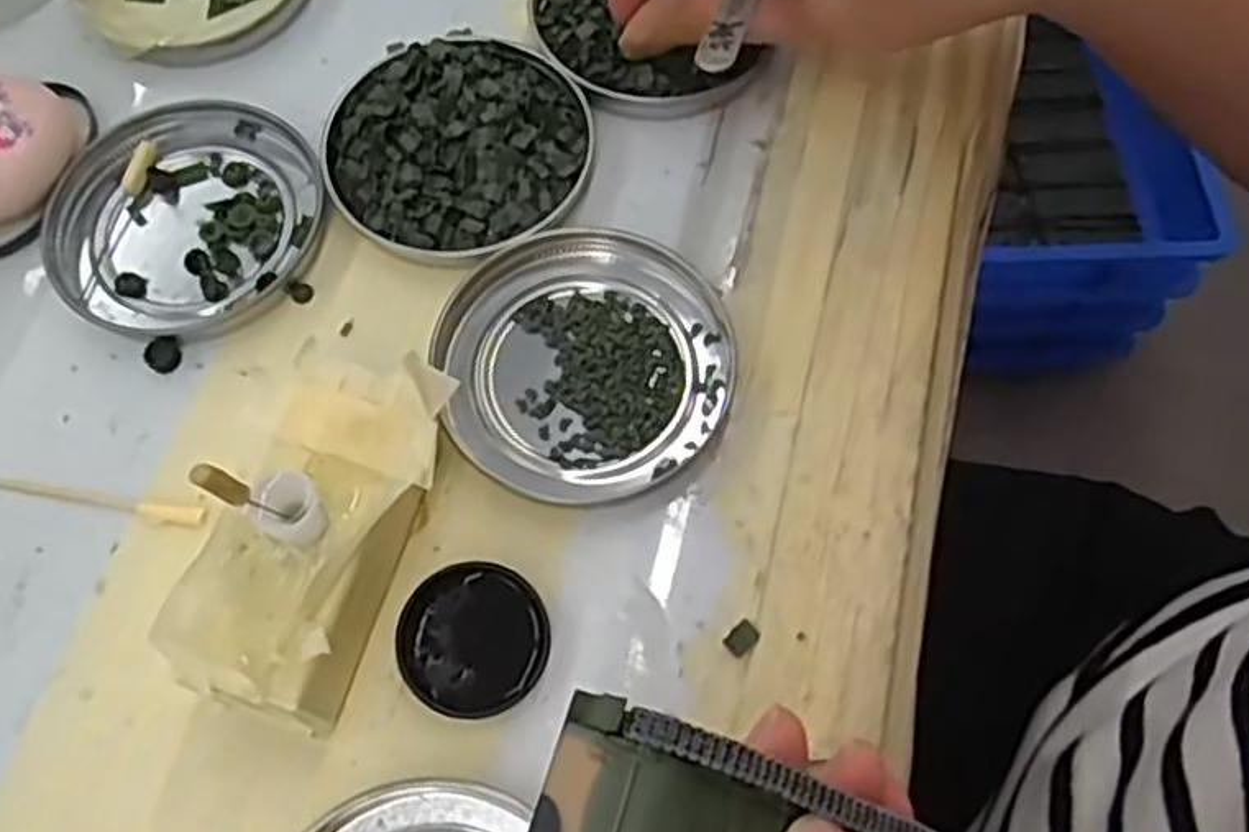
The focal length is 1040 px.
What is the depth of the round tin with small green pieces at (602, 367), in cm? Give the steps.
Endpoints: (427, 359), (737, 359)
Actual span ≈ 8.3 cm
Span in pixels = 737 - 427 = 310 px
Distance from the camera = focal length × actual span / span in pixels = 1040 × 8.3 / 310 = 27.8 cm
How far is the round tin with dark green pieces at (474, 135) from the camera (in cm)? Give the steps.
Endpoints: (323, 143), (594, 143)
Actual span ≈ 8.0 cm
Span in pixels = 594 - 323 = 271 px
Distance from the camera = focal length × actual span / span in pixels = 1040 × 8.0 / 271 = 30.7 cm
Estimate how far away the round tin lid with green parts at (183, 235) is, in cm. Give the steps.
Endpoints: (42, 220), (322, 220)
Actual span ≈ 8.2 cm
Span in pixels = 322 - 42 = 280 px
Distance from the camera = focal length × actual span / span in pixels = 1040 × 8.2 / 280 = 30.5 cm
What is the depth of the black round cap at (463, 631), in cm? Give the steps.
Endpoints: (472, 561), (472, 721)
Actual span ≈ 3.8 cm
Span in pixels = 721 - 561 = 160 px
Distance from the camera = focal length × actual span / span in pixels = 1040 × 3.8 / 160 = 24.7 cm
